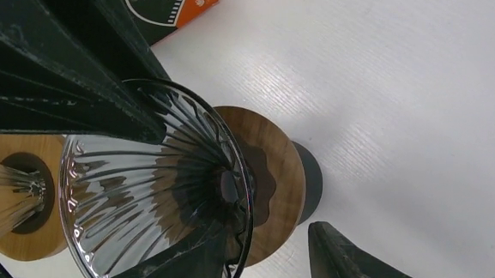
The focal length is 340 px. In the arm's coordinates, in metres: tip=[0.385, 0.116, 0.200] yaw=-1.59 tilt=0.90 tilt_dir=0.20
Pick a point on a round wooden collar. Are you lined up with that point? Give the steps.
Round wooden collar: at (250, 128)
Where the gripper would land if lowered vertically: (288, 214)
Gap right in the picture ≈ -0.023 m
Gap up in the picture ≈ 0.050 m
Picture right, in the arm's axes = (cos(yaw), sin(yaw)) = (cos(-1.59), sin(-1.59)) = (-0.019, -1.000)
Picture up, in the arm's axes = (-sin(yaw), cos(yaw)) = (1.000, -0.019)
Move = gap right * picture right + gap up * picture up = -0.023 * (-0.019, -1.000) + 0.050 * (1.000, -0.019) = (0.050, 0.022) m
New position = tip + move = (0.385, 0.116) + (0.050, 0.022) = (0.435, 0.138) m
Length of the move = sqrt(0.050^2 + 0.022^2) = 0.055 m
Lined up (within 0.02 m)? 0.055 >= 0.02, so no
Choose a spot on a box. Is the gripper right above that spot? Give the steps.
Box: at (163, 4)
Where the gripper would land if lowered vertically: (288, 214)
Gap right in the picture ≈ -0.149 m
Gap up in the picture ≈ 0.193 m
Picture right, in the arm's axes = (cos(yaw), sin(yaw)) = (cos(-1.59), sin(-1.59)) = (-0.019, -1.000)
Picture up, in the arm's axes = (-sin(yaw), cos(yaw)) = (1.000, -0.019)
Move = gap right * picture right + gap up * picture up = -0.149 * (-0.019, -1.000) + 0.193 * (1.000, -0.019) = (0.196, 0.145) m
New position = tip + move = (0.385, 0.116) + (0.196, 0.145) = (0.581, 0.261) m
Length of the move = sqrt(0.196^2 + 0.145^2) = 0.244 m
Lined up (within 0.02 m)? 0.244 >= 0.02, so no
